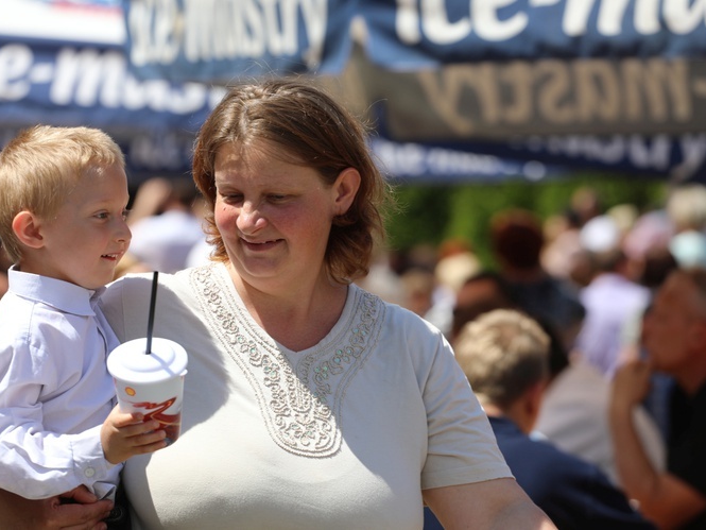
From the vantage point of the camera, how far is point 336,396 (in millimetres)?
4644

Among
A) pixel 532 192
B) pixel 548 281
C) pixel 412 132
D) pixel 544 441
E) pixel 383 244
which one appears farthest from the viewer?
pixel 532 192

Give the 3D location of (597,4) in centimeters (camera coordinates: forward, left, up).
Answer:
(673, -74, 79)

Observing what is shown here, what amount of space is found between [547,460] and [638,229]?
16566 millimetres

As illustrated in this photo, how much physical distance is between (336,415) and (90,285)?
60cm

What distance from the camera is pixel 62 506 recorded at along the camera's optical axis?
13.4ft

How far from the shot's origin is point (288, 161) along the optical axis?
453 cm

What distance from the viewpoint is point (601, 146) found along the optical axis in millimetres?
14620

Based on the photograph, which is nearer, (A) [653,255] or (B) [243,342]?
(B) [243,342]

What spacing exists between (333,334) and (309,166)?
0.43 m

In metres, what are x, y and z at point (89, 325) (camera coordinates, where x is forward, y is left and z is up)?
(4.34, 0.51, -0.12)

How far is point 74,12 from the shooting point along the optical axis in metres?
13.0

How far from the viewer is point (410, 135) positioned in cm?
841

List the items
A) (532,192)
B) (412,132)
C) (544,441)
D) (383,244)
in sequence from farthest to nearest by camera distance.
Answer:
(532,192) > (412,132) > (544,441) > (383,244)

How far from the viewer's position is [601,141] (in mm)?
14628

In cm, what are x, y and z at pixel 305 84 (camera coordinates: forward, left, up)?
(482, 10, 39)

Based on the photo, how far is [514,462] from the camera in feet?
21.9

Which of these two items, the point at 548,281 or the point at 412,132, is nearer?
the point at 412,132

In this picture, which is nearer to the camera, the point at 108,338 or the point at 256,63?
the point at 108,338

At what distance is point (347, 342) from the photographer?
4.84 m

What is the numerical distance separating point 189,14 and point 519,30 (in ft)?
5.13

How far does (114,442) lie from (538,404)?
12.5 feet

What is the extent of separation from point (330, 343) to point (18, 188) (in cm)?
88
